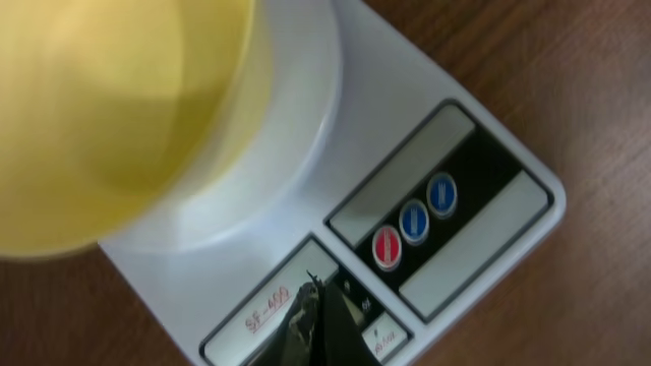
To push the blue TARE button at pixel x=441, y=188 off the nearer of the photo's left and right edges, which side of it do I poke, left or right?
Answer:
left
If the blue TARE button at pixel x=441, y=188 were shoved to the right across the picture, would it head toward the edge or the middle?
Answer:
the edge
